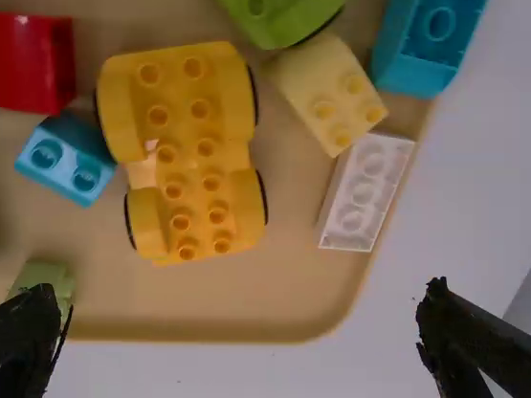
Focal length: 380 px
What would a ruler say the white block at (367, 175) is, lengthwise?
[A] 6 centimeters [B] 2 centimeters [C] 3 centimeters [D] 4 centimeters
A

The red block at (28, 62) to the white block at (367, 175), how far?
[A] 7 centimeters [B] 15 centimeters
B

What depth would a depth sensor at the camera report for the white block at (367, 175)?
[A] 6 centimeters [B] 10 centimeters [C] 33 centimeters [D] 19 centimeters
D

